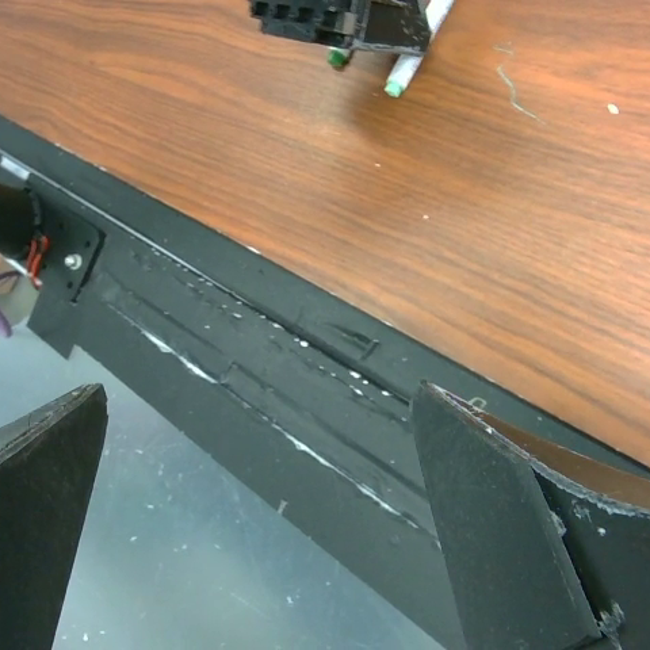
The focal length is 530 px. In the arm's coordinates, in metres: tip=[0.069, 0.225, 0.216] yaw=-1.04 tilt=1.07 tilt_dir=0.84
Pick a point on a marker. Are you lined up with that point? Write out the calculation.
Marker: at (405, 68)
Going straight down, the gripper lands at: (424, 394)
Gap right in the picture ≈ -0.001 m
Gap up in the picture ≈ 0.206 m
Picture right, in the arm's axes = (cos(yaw), sin(yaw)) = (cos(-1.04), sin(-1.04)) = (0.506, -0.862)
Picture up, in the arm's axes = (-sin(yaw), cos(yaw)) = (0.862, 0.506)
Move = gap right · picture right + gap up · picture up = -0.001 · (0.506, -0.862) + 0.206 · (0.862, 0.506) = (0.177, 0.105) m
New position = tip + move = (0.069, 0.225) + (0.177, 0.105) = (0.246, 0.330) m
Length of the move = √(0.177² + 0.105²) = 0.206 m
Lined up (within 0.02 m)? 0.206 ≥ 0.02, so no
